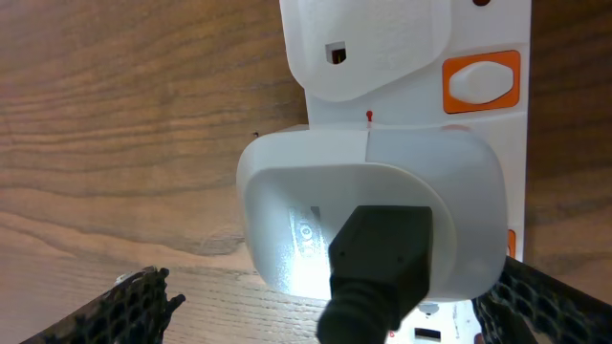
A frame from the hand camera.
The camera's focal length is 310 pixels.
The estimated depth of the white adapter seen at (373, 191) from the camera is 0.069 meters.
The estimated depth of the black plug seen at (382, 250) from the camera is 0.049 meters.
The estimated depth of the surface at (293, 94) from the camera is 0.134 meters.
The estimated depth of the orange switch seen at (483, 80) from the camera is 0.086 meters.
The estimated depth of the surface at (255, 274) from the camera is 0.166 meters.
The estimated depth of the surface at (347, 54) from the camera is 0.093 meters.
